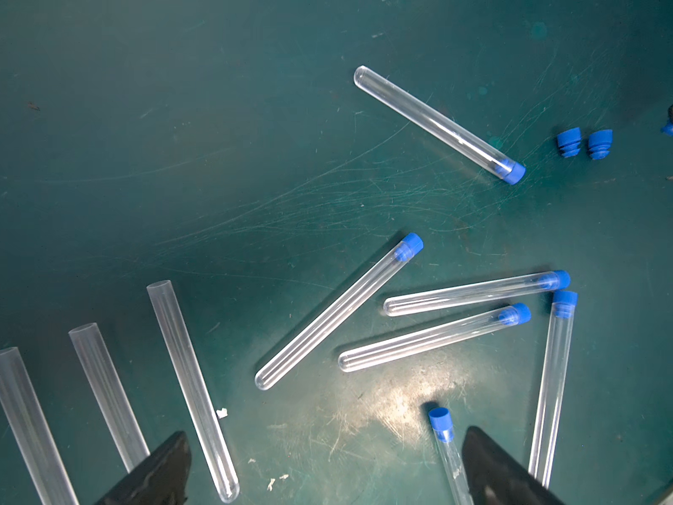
Along the viewing direction, how far away is pixel (x=194, y=99)?
=> About 0.214 m
Depth check: which is nearer the camera, pixel (x=309, y=141) or pixel (x=166, y=456)?
=> Pixel (x=166, y=456)
What's the depth of pixel (x=397, y=371) in this frame?
=> About 0.218 m
Camera-to-pixel (x=359, y=29) range?
=> About 0.242 m
So is pixel (x=188, y=21) further from the camera than 0.4 m, would you say? Write 1 for yes and 0 for no.
=> 0
